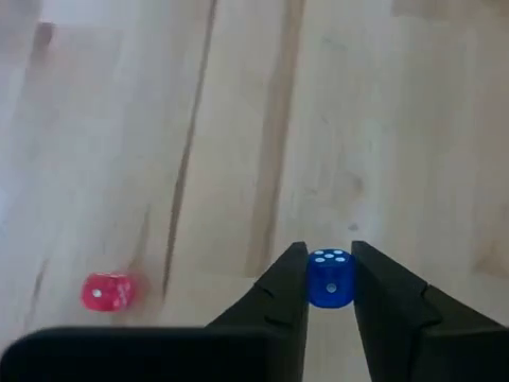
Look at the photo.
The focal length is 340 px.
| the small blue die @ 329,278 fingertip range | 0.5 in |
